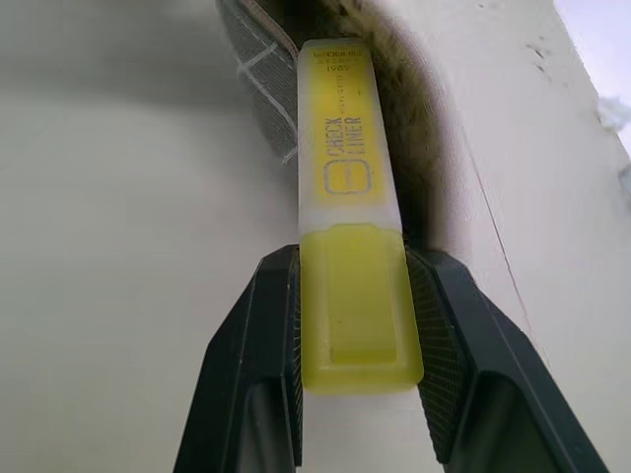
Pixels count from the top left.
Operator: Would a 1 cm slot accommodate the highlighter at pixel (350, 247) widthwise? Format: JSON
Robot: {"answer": false}
